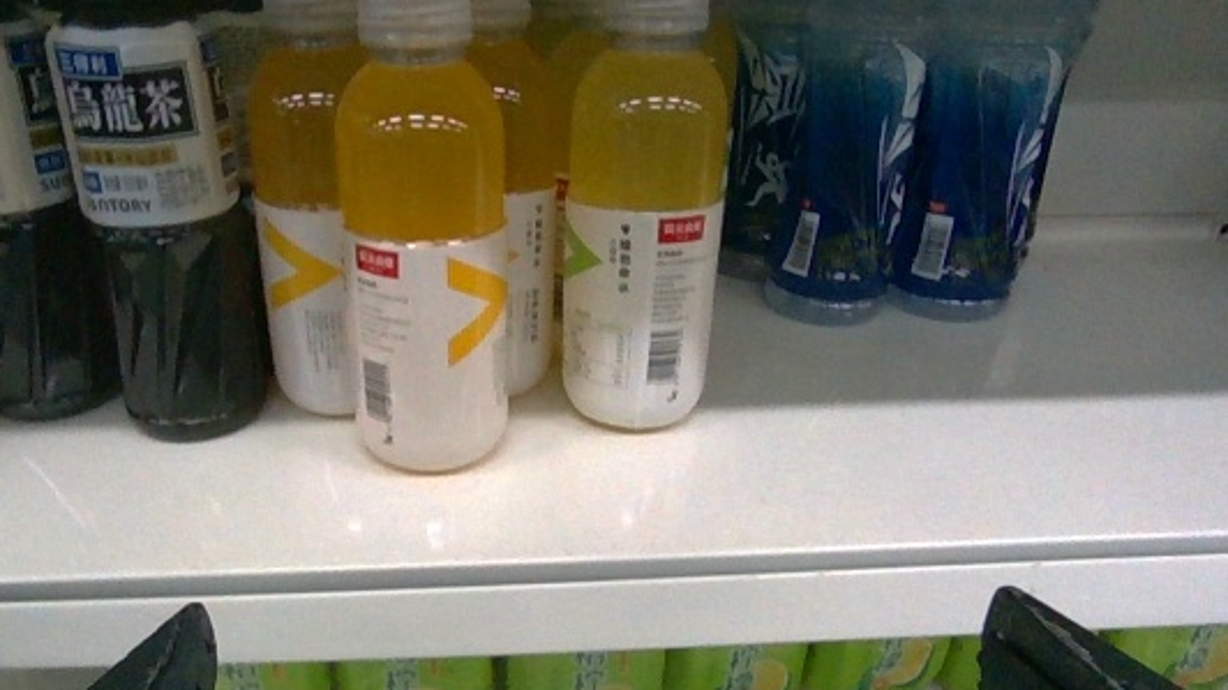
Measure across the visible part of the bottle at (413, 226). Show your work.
True size ≈ 5.9 cm
Endpoints: (346, 229), (503, 224)
Apparent size = sqrt((503 - 346)^2 + (229 - 224)^2) = 157 px
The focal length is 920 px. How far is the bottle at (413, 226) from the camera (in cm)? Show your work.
Distance from the camera = focal length * true size / apparent size = 920 * 5.9 / 157 = 34.6 cm
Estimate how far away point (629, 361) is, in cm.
39.8
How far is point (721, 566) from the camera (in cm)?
34.9
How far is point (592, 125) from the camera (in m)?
0.363
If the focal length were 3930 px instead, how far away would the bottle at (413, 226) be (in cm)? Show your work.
Distance from the camera = focal length * true size / apparent size = 3930 * 5.9 / 157 = 147.7 cm
